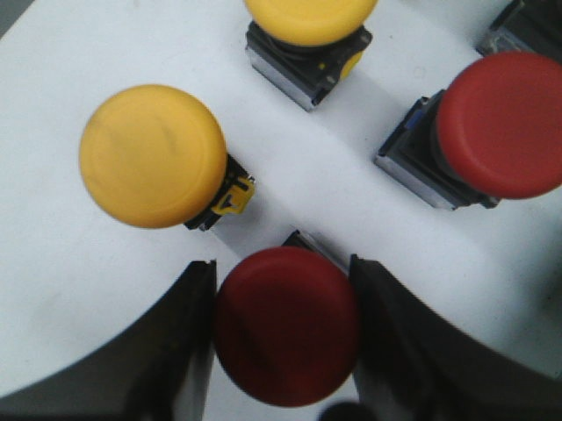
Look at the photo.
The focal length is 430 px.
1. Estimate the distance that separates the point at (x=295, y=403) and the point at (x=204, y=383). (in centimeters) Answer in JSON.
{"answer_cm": 2.2}
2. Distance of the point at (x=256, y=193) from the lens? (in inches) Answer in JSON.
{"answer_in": 7.3}
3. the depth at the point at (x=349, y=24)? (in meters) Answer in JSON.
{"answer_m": 0.113}
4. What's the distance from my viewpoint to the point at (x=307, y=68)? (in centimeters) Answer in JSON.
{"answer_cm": 15.0}
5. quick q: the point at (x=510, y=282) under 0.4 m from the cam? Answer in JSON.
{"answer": true}
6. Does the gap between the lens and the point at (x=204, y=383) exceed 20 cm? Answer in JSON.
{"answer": false}
